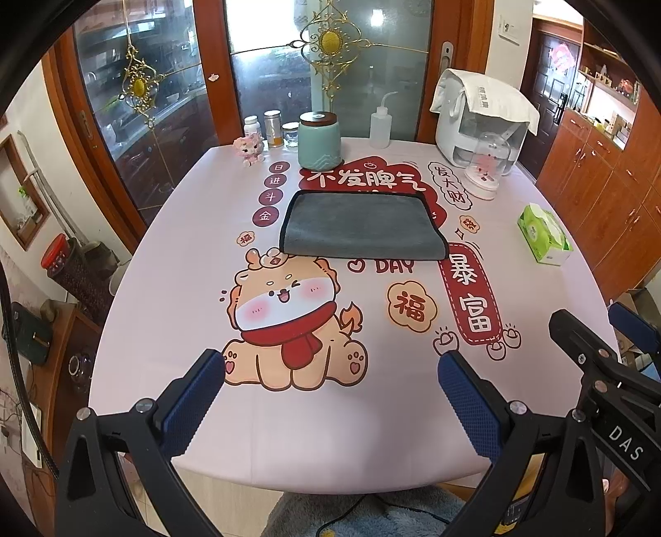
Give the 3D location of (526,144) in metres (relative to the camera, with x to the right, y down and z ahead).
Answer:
(2.446, -1.677, 2.073)

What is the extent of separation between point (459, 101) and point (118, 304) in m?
0.919

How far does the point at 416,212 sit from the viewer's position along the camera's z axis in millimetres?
489

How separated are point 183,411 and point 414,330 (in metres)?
0.340

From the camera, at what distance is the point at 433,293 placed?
1.290 ft

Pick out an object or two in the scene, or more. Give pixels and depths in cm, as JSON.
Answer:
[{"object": "towel", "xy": [362, 225], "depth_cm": 46.5}, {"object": "teal jar", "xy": [319, 139], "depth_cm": 52.5}, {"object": "pink printed tablecloth", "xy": [165, 256], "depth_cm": 45.0}]

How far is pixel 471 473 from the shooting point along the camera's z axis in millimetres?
228

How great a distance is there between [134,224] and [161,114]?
2.185ft

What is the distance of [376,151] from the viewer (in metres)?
0.675

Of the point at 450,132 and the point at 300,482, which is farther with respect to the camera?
the point at 450,132

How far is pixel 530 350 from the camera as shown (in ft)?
1.062

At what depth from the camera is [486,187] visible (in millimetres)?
524

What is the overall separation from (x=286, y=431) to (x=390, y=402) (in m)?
0.140

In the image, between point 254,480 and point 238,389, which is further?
point 238,389

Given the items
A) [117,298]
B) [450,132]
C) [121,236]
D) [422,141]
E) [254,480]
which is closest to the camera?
[254,480]

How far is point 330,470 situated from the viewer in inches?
9.82

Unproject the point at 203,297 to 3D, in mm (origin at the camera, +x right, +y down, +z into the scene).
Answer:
(-211, 29, 393)

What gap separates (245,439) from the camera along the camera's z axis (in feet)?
0.885
